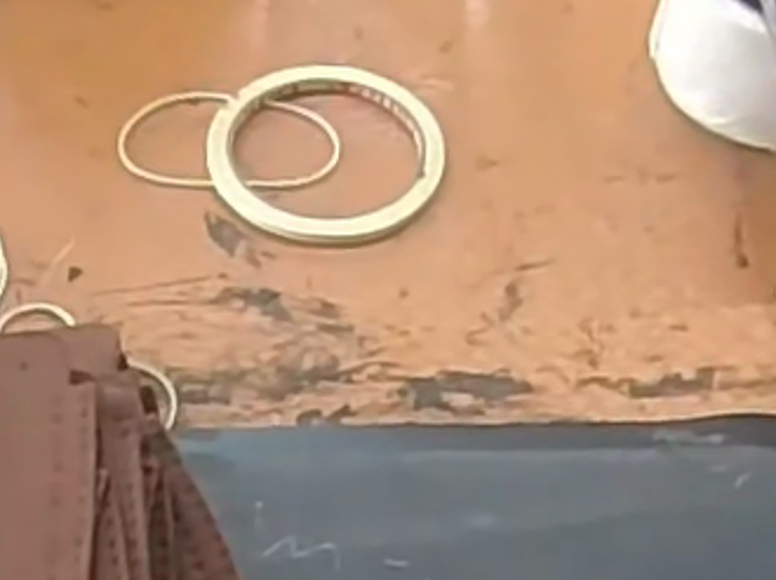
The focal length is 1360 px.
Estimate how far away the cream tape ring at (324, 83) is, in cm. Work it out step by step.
Opposite edges: (204, 155), (446, 155)
True span ≈ 9.8 cm
Apparent span = 446 - 204 = 242 px
Depth = focal length · true span / apparent span = 1360 · 9.8 / 242 = 55.1 cm
